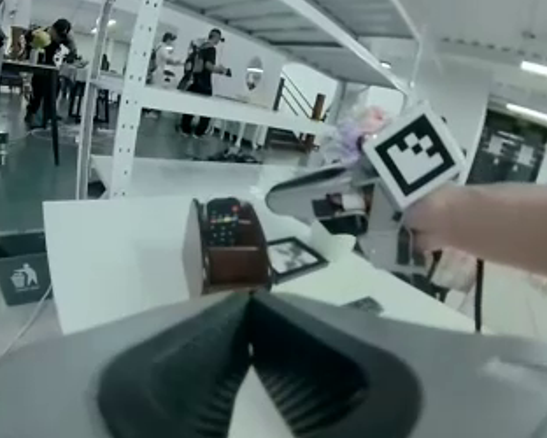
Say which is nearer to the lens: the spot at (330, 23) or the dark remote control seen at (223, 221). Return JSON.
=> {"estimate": "dark remote control seen at (223, 221)"}
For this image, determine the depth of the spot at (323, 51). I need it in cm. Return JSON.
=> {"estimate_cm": 126.9}
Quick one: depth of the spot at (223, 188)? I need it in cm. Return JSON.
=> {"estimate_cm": 112.0}
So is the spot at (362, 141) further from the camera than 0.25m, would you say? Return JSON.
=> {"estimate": true}
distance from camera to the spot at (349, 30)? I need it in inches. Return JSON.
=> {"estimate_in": 72.7}
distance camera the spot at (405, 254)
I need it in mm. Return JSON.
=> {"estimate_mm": 267}
